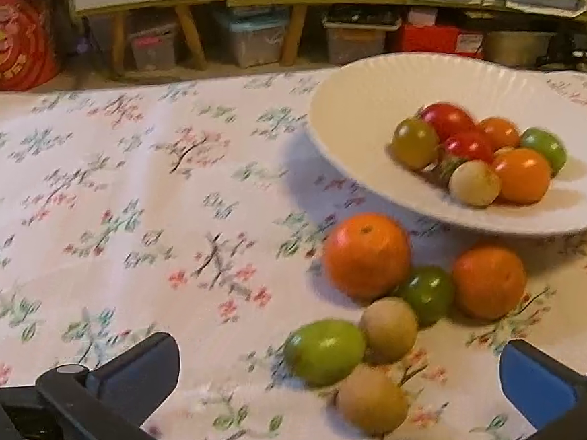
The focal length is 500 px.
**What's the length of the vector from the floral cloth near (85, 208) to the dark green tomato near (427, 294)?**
Close to 8.4 inches.

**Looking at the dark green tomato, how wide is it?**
Just about 1.0 inches.

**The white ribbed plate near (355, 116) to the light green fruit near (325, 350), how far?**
About 6.9 inches apart.

